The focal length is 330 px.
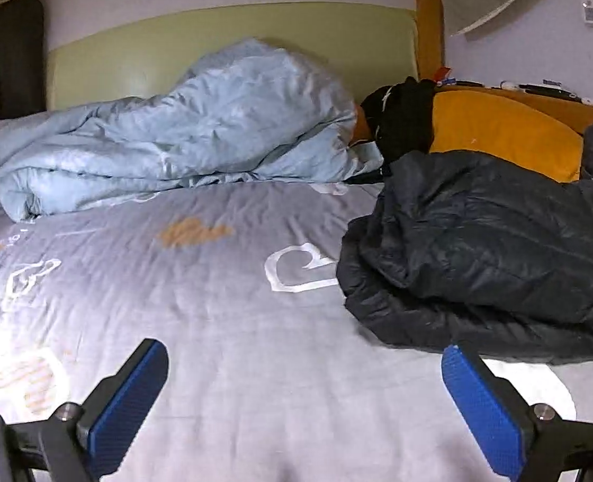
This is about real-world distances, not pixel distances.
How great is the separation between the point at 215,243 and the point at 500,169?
40.5 centimetres

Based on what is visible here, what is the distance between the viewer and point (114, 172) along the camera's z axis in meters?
0.681

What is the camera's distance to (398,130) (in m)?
0.832

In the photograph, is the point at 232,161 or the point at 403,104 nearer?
the point at 232,161

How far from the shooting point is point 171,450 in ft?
0.621

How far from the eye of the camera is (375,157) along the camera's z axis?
2.529 feet

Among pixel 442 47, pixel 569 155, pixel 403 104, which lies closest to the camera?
pixel 569 155

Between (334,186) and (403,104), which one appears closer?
(334,186)

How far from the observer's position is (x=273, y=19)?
937mm

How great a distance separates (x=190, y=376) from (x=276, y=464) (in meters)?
0.114

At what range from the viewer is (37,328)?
311 mm

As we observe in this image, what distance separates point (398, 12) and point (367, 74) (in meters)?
0.303

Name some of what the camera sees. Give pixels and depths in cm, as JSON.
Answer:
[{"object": "black puffer jacket", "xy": [483, 250], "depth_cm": 20.5}, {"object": "grey heart-print bed sheet", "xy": [229, 314], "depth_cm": 33.6}, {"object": "orange pillow", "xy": [504, 128], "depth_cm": 55.7}]

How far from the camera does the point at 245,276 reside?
40.3 centimetres

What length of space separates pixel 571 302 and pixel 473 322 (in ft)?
0.276

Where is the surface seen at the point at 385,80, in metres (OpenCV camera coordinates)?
(0.331, -0.607, 1.085)

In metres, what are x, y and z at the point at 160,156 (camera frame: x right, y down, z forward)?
(-0.316, -0.197, 0.692)

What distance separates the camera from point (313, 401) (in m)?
0.227
